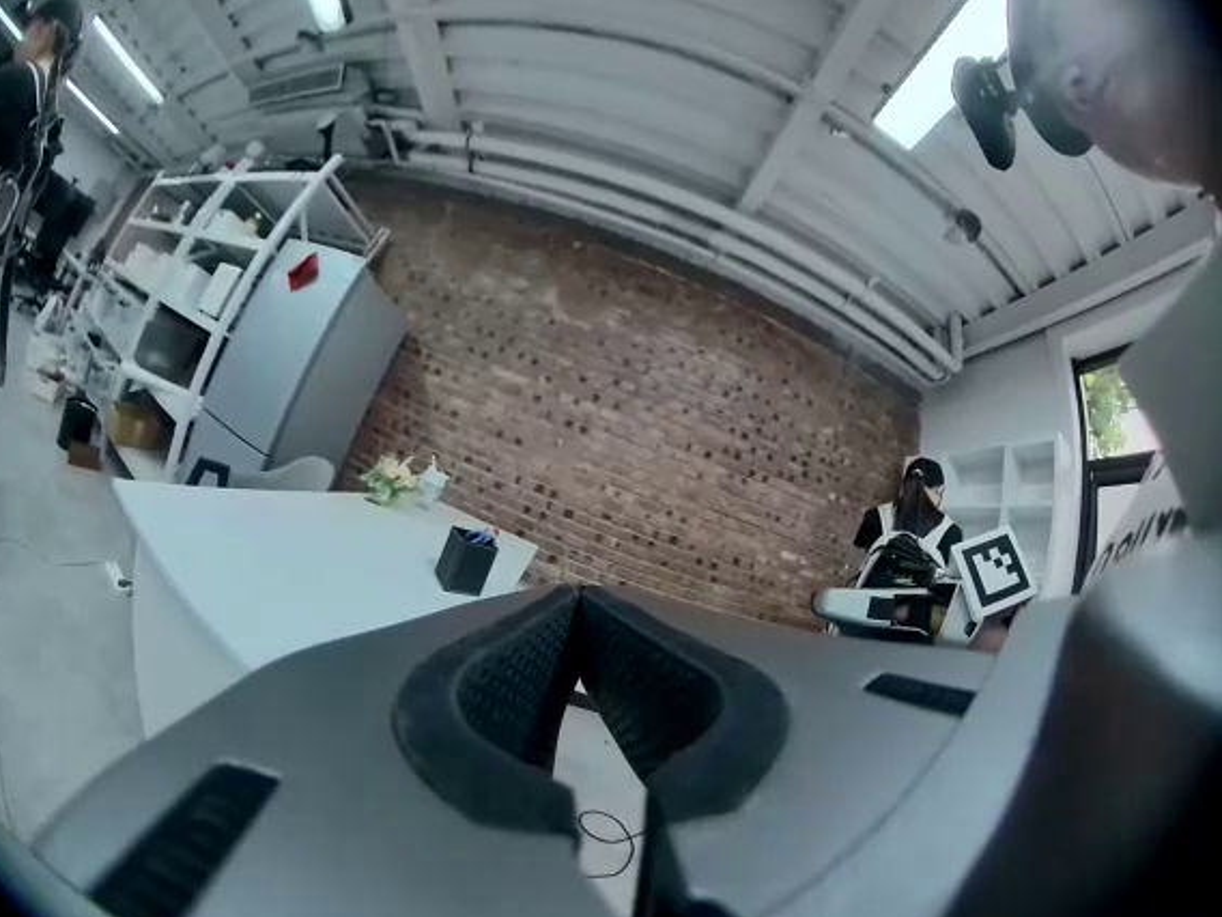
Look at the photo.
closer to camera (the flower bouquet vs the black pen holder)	The black pen holder.
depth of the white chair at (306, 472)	89 cm.
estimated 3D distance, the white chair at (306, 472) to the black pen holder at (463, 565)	72 cm.
